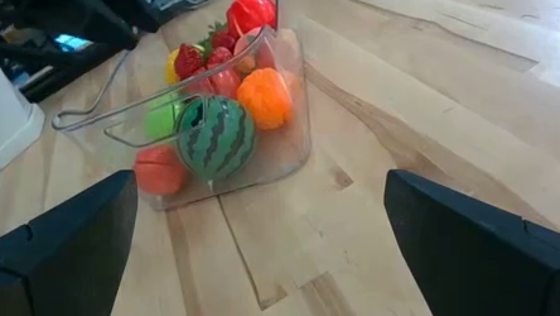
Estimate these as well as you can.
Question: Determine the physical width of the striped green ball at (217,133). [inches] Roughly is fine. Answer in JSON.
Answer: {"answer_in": 2}

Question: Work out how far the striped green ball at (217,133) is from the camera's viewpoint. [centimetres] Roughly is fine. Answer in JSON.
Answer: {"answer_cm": 29}

